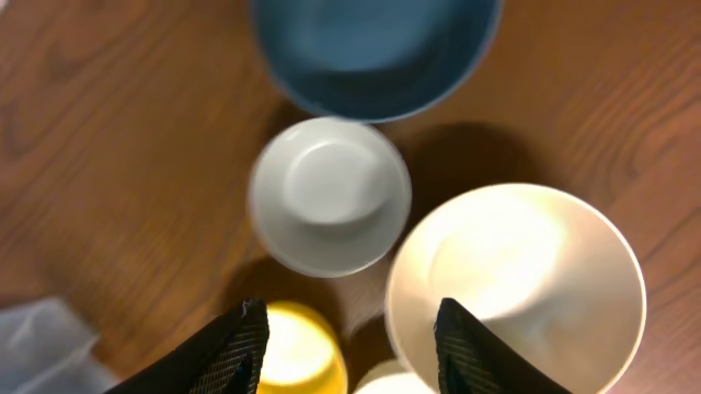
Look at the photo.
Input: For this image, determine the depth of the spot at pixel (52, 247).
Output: Approximately 13.8 inches
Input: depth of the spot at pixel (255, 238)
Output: Approximately 12.8 inches
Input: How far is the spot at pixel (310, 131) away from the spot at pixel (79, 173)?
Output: Approximately 9.4 inches
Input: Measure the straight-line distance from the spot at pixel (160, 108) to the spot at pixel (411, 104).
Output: Approximately 9.0 inches
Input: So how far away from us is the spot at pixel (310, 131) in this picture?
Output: Approximately 11.1 inches
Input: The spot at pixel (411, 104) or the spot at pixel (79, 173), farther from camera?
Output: The spot at pixel (79, 173)
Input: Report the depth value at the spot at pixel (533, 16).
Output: Approximately 11.0 inches
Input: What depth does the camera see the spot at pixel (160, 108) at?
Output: Approximately 12.8 inches
